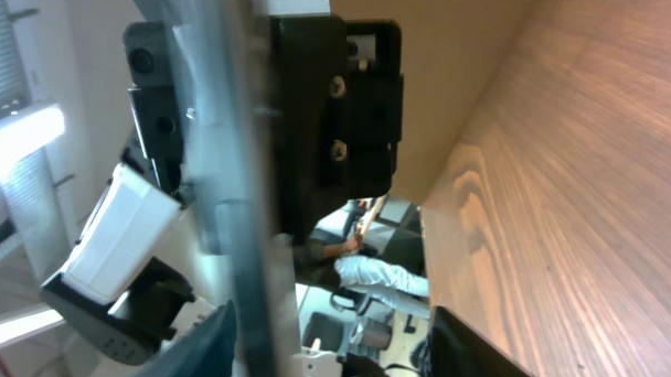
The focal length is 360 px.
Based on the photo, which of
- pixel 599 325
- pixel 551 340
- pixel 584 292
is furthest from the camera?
pixel 551 340

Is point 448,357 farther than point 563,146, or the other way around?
point 563,146

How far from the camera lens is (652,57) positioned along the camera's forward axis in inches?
12.97

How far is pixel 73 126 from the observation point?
265.0cm

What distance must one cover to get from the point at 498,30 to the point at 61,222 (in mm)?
3385

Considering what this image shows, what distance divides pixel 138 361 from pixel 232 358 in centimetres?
34.1

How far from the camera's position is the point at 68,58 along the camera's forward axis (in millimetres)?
2435

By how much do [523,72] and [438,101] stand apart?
0.205 meters

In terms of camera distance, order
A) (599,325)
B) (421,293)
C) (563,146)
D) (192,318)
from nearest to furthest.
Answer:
1. (599,325)
2. (192,318)
3. (563,146)
4. (421,293)

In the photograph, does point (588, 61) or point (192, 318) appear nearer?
point (192, 318)

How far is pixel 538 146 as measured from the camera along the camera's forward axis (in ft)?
1.540

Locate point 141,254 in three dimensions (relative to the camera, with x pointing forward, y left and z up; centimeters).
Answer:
(30.5, 16.6, -5.6)

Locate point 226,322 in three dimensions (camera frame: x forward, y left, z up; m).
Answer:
(0.084, 0.026, -0.032)

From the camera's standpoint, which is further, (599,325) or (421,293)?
(421,293)

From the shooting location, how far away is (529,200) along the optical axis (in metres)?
0.448

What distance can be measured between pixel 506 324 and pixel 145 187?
0.402m

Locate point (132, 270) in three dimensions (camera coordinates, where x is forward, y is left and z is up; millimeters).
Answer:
(317, 181, -74)

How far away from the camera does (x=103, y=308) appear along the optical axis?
34.1 cm

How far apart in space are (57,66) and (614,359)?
123.11 inches

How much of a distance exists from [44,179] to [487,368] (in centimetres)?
337.1

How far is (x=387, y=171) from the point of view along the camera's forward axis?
142 mm

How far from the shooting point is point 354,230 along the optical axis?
2396 mm

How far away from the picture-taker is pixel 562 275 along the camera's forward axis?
0.350 m
